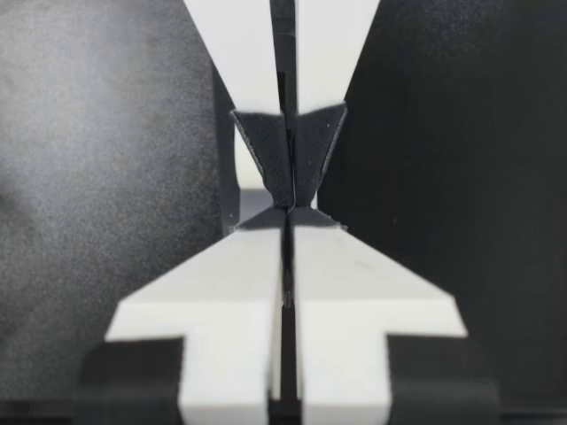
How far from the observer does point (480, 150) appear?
0.351 meters

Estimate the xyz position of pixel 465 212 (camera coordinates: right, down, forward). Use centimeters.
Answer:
(11.7, -0.6, 35.9)

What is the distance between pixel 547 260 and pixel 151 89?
0.273 metres

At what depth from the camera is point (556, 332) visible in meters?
0.367

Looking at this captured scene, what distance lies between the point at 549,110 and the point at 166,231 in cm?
25.2

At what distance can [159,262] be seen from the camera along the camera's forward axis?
0.374 m

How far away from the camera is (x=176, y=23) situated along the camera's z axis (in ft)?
1.129

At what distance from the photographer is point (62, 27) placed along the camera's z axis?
348mm

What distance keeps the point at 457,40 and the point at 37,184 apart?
281 mm

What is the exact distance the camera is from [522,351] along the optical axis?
372 millimetres

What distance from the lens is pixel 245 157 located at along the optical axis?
308mm

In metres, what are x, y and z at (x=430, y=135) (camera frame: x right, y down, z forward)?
(0.093, -0.053, 0.351)

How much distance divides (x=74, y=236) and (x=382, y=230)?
20.3cm

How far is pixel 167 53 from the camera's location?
0.348 m

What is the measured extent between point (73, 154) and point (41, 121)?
0.028m

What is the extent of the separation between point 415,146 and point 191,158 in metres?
0.141

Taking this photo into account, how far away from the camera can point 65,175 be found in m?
0.367

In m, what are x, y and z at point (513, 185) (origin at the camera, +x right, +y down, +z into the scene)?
(0.146, -0.022, 0.354)
